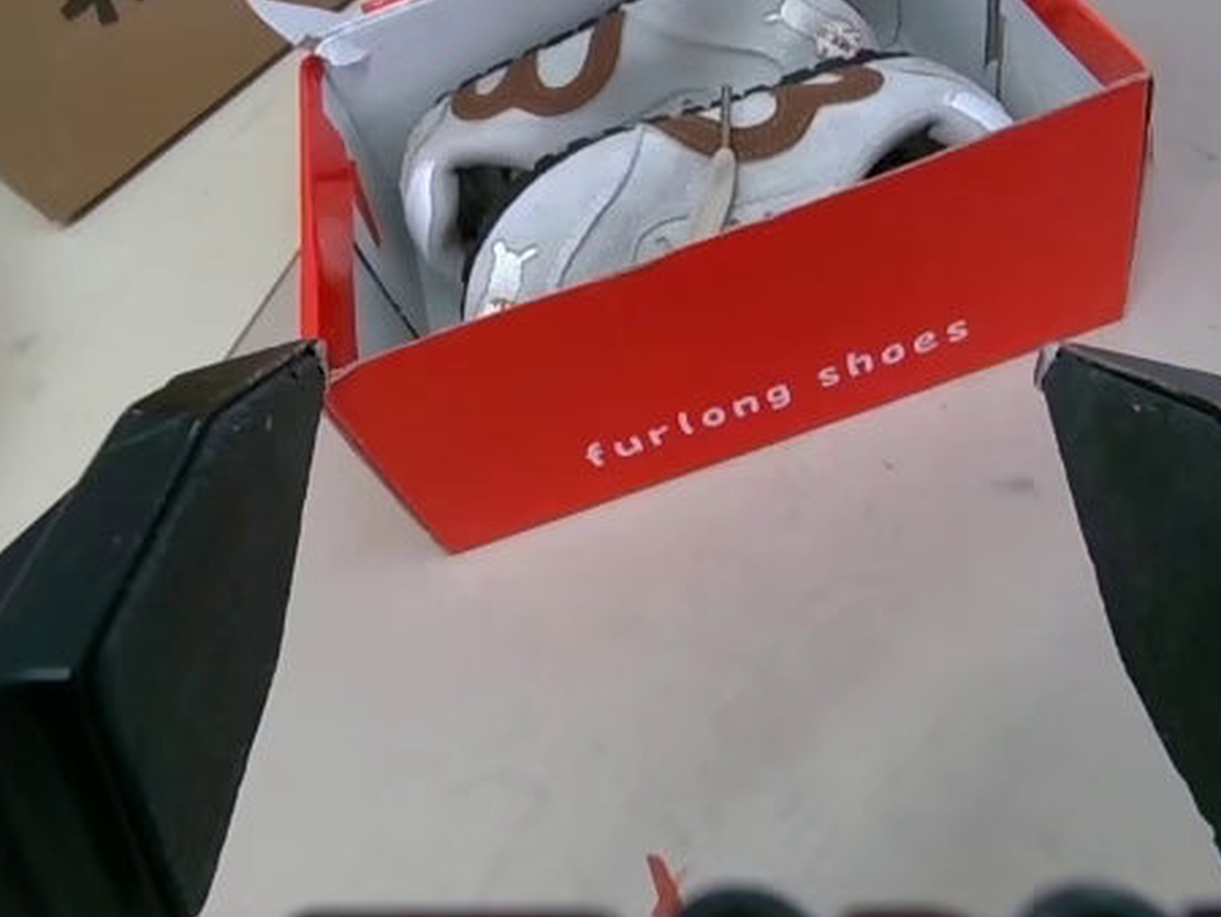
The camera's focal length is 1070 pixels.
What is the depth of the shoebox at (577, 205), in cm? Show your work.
Physical size ≈ 18.9 cm
Edges: (301, 317), (1084, 1)
Size in the image = √((1084 - 301)² + (317 - 1)²) = 844 px
Distance from the camera = focal length × physical size / size in the image = 1070 × 18.9 / 844 = 24.0 cm
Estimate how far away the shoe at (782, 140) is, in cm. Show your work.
Physical size ≈ 12.8 cm
Edges: (477, 253), (958, 75)
Size in the image = √((958 - 477)² + (253 - 75)²) = 513 px
Distance from the camera = focal length × physical size / size in the image = 1070 × 12.8 / 513 = 26.7 cm
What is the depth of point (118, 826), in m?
0.064
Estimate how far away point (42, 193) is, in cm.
44.9
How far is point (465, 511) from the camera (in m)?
0.273
